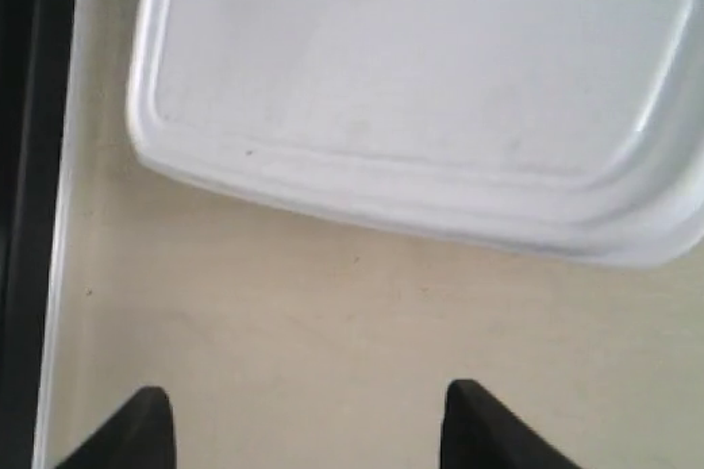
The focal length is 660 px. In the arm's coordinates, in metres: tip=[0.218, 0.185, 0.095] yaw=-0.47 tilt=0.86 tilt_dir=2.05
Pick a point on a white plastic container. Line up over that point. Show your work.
White plastic container: at (541, 106)
Spot straight below the gripper: (536, 394)
Error right in the image ≈ 0.027 m
Error up in the image ≈ 0.066 m
Image right, in the arm's axes = (cos(yaw), sin(yaw)) = (cos(-0.47), sin(-0.47)) = (0.892, -0.453)
Image up, in the arm's axes = (-sin(yaw), cos(yaw)) = (0.453, 0.892)
Move = error right × image right + error up × image up = 0.027 × (0.892, -0.453) + 0.066 × (0.453, 0.892) = (0.054, 0.047) m
Target = tip + move = (0.218, 0.185) + (0.054, 0.047) = (0.272, 0.232) m
Distance to move = √(0.054² + 0.047²) = 0.072 m
Lined up already (within 0.02 m)? 0.072 ≥ 0.02, so no
